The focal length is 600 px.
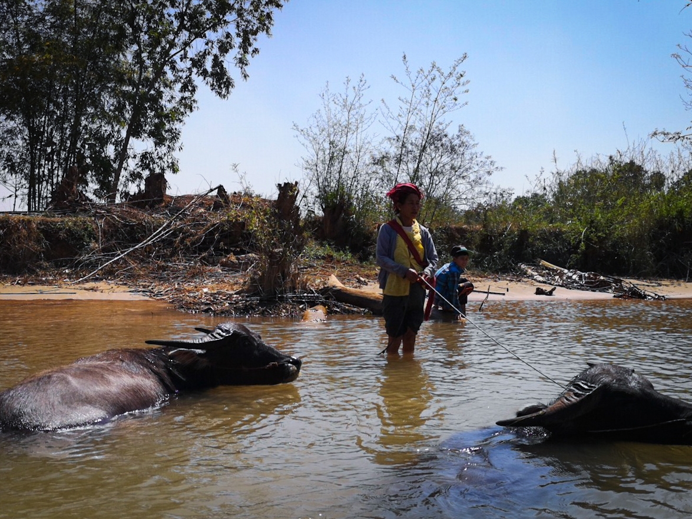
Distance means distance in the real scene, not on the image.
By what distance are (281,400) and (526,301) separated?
306 inches

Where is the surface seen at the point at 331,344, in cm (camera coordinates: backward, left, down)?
(-698, 16, 99)

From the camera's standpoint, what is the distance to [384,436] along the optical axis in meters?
3.79

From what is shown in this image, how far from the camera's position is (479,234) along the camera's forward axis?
15432 mm

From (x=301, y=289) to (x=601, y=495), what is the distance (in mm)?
7245

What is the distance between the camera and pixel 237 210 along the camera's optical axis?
1331 centimetres

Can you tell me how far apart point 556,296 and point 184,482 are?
1037 cm

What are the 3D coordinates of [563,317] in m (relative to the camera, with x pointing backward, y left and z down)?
(-9.28, -3.38, 0.90)

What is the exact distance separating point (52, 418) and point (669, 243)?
1487 cm

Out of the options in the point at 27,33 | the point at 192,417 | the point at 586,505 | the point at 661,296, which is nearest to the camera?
the point at 586,505

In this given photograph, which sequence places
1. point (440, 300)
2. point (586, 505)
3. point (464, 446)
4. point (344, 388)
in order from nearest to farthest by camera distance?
point (586, 505)
point (464, 446)
point (344, 388)
point (440, 300)

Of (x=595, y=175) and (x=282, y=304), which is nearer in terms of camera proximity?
(x=282, y=304)

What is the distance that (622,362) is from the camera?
5.94m

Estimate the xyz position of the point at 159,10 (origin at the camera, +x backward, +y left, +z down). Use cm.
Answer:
(-1699, 526, -702)

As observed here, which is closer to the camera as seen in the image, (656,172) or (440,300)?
(440,300)

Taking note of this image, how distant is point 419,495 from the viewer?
285cm

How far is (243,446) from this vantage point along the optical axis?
3.59 metres

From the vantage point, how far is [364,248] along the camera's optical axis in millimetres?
15151

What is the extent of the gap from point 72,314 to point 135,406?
16.2ft

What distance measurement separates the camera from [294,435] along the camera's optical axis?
3798 mm

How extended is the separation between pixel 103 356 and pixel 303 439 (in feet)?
6.10

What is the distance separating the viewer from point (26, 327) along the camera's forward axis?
7.50 meters

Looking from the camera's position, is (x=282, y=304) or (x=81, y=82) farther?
(x=81, y=82)
